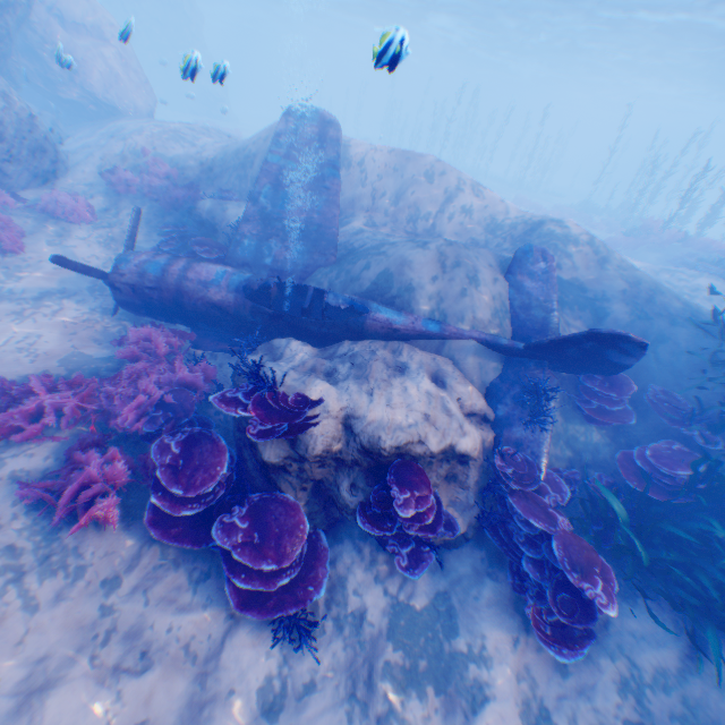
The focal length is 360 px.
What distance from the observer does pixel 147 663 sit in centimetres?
426

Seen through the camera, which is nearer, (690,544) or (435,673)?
(435,673)

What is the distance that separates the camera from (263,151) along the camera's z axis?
42.8 feet

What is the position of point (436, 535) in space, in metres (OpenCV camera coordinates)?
(1.11, 2.59, 5.43)

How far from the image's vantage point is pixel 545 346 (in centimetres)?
675

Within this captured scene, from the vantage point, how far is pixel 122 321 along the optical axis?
8.39 metres

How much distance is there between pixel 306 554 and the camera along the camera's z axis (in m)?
5.39

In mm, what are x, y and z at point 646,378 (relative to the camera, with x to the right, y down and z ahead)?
(6391, 370, 8164)

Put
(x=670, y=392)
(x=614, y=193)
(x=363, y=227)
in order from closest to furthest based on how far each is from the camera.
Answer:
(x=670, y=392), (x=363, y=227), (x=614, y=193)

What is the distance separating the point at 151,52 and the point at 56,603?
5093 cm

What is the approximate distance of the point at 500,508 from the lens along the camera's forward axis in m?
5.95

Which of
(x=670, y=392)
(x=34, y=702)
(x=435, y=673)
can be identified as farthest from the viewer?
(x=670, y=392)

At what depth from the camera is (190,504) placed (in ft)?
16.2

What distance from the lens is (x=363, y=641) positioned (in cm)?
501

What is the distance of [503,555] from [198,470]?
4.96 m

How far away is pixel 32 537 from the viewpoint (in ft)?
15.1

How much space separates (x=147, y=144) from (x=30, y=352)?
11.4m

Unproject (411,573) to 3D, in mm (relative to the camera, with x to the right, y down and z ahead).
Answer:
(678, 2907, 4988)

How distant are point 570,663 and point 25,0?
23425 mm

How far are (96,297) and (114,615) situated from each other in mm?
7321

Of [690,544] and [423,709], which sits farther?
[690,544]

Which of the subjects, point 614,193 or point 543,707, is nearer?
point 543,707

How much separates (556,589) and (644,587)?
1.93m
